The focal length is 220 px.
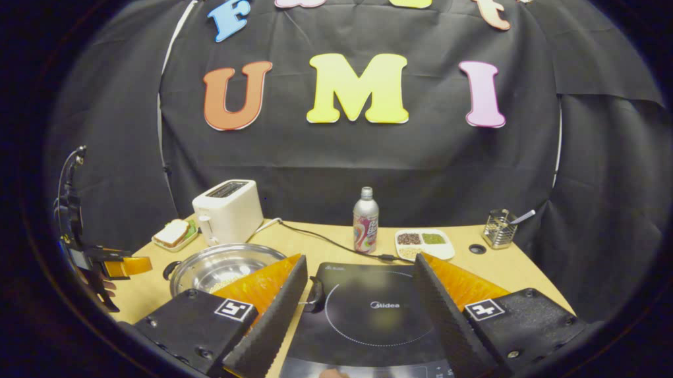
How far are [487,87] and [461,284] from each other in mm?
848

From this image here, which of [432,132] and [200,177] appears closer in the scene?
[432,132]

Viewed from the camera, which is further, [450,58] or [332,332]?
[450,58]

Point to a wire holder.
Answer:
(501, 228)

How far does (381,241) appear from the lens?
610 millimetres

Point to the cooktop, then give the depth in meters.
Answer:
(370,323), 0.272 meters

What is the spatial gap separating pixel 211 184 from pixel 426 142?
2.960ft

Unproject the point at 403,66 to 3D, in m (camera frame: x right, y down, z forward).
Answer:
(0.234, -0.505, 0.623)

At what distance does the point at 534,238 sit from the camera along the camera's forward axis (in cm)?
68.8

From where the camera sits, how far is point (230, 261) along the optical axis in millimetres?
440

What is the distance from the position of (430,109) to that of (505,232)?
1.747 ft

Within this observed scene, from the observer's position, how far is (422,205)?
76.1cm

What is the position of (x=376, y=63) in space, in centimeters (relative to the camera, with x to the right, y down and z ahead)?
(13.5, -51.6, 63.8)

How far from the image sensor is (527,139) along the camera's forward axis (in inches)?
22.91

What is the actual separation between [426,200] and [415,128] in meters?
0.309

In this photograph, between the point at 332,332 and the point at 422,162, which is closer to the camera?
the point at 332,332

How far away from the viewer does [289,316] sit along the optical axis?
10.0 centimetres

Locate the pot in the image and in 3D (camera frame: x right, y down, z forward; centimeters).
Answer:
[218,267], at (-28.8, 21.5, 42.2)

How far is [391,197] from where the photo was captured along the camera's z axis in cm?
77.1

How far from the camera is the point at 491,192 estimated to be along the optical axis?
689mm

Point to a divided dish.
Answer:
[424, 242]
